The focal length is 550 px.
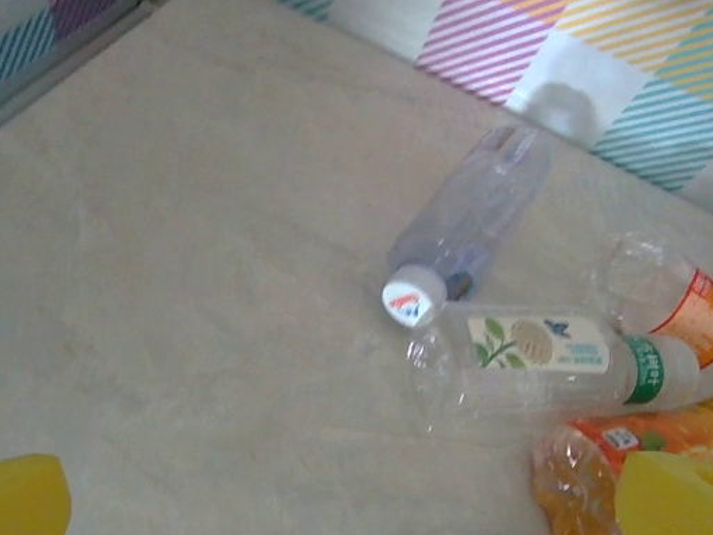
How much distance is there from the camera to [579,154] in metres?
0.484

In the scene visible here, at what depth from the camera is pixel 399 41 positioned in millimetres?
481

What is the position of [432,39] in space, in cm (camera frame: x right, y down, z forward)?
(6.5, -19.4, 47.1)

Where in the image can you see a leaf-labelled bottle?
(548, 365)

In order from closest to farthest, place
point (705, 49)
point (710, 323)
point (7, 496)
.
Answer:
point (7, 496), point (710, 323), point (705, 49)

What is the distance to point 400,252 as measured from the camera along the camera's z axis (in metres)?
0.312

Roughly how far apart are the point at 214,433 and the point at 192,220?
0.129 m

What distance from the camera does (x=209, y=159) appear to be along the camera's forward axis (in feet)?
1.154

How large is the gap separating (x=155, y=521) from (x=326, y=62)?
36.2 cm

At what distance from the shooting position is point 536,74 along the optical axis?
465 millimetres

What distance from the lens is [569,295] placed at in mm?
379

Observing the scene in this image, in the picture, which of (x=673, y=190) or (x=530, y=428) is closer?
(x=530, y=428)

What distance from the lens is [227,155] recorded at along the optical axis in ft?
1.178

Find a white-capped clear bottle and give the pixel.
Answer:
(464, 225)

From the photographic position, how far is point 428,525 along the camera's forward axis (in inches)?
10.27

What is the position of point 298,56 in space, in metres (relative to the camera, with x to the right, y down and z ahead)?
(-0.047, -0.171, 0.445)

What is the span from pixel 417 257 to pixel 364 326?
0.050m

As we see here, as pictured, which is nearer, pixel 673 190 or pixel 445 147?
pixel 445 147

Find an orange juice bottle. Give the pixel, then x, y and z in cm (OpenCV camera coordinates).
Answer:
[583, 488], at (10.5, 10.2, 25.4)

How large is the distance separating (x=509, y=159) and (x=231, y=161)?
0.606 feet
